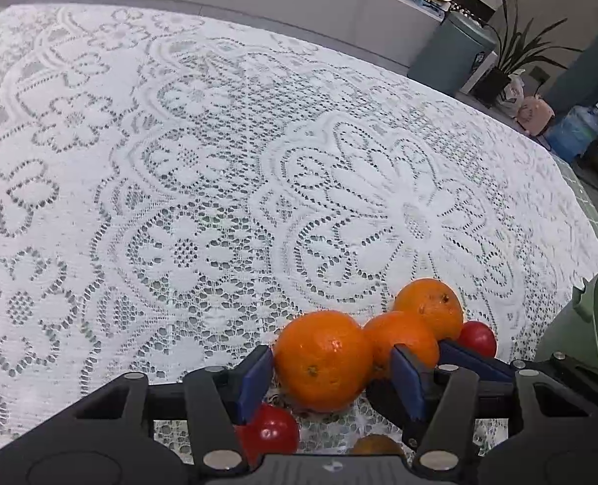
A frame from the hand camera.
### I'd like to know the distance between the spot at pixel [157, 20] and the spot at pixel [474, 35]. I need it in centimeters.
141.8 cm

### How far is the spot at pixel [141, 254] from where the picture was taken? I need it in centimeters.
18.8 cm

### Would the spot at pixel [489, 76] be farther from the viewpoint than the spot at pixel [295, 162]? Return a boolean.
true

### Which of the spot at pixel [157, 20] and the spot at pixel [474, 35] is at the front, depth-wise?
the spot at pixel [157, 20]

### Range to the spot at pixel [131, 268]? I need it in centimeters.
18.1 cm

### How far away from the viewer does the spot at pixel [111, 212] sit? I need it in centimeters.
19.4 cm

